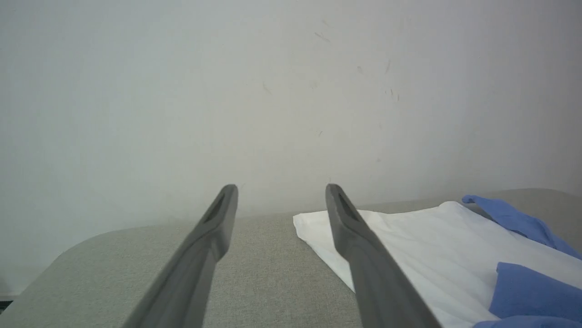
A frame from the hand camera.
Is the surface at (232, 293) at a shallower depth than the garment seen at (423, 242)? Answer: yes
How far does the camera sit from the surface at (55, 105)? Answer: around 17.3 inches
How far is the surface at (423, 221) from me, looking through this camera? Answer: around 14.9 inches
